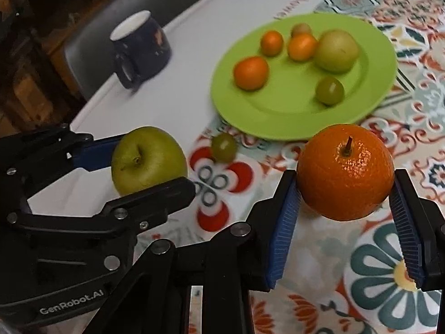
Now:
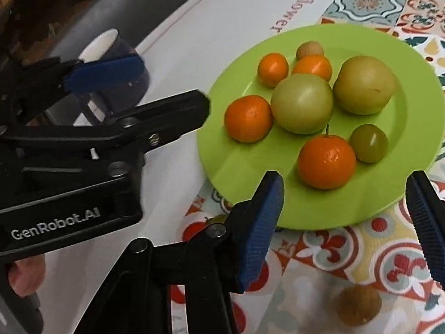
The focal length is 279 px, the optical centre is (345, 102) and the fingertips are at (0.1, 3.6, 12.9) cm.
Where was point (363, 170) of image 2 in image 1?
[323, 109]
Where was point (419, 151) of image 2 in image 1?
[371, 95]
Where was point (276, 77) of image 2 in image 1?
[274, 47]
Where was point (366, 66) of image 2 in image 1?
[337, 35]
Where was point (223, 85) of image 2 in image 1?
[233, 53]
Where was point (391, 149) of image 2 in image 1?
[350, 95]
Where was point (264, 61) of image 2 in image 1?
[265, 36]
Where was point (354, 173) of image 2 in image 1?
[317, 110]
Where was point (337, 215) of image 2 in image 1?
[305, 132]
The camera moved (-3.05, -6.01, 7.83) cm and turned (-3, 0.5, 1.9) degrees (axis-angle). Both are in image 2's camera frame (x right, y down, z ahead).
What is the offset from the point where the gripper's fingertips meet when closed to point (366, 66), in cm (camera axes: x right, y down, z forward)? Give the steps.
In image 1: (337, 35)
Lens distortion: small
Without the rotation = (337, 35) rotated by (3, -0.5, -1.9) degrees = (332, 20)
Parallax in y = 20 - 66 = -46 px
Pixels from centre = 20 - 102 = -82 px
Depth = (focal length · move down - pixels from centre · move ahead) / parallax = (279 · (-6.01) - (-82) · 7.83) / (-46) = (-1676.79 - (-642.06)) / (-46) = -1034.73 / (-46) = 22.5 cm
Right of the camera = (x - centre x) · depth / focal length = (366 - 345) · 22.5 / 279 = 1.7 cm
Down from the camera = (y - centre y) · depth / focal length = (66 - 102) · 22.5 / 279 = -2.9 cm
From the fingertips = (right, down, depth) - fingertips = (1.7, -2.9, 22.5) - (0.1, 3.6, 12.9) = (1.6, -6.5, 9.6) cm
Between the fingers? no
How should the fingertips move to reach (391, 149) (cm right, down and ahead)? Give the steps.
In image 1: (350, 95)
Lens distortion: small
Without the rotation = (350, 95) rotated by (3, -0.5, -1.9) degrees = (347, 80)
Parallax in y = 80 - 149 = -69 px
Pixels from centre = 80 - 102 = -22 px
Depth = (focal length · move down - pixels from centre · move ahead) / parallax = (279 · (-6.01) - (-22) · 7.83) / (-69) = (-1676.79 - (-172.26)) / (-69) = -1504.53 / (-69) = 21.8 cm
Right of the camera ≈ 3.8 cm
Down from the camera ≈ 3.8 cm
From the fingertips = (right, down, depth) - fingertips = (3.8, 3.8, 21.8) - (0.1, 3.6, 12.9) = (3.7, 0.2, 8.9) cm
Between the fingers? no
